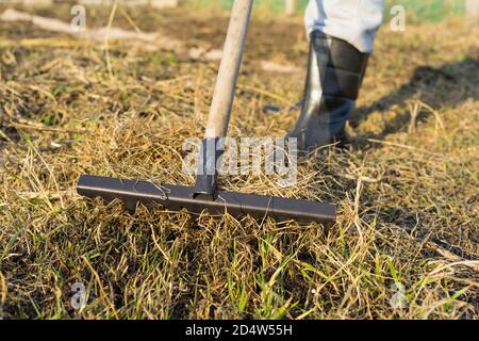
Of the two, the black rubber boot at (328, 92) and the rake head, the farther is the black rubber boot.
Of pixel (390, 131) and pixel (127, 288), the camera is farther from pixel (390, 131).
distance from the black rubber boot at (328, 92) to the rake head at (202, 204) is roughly 2 feet
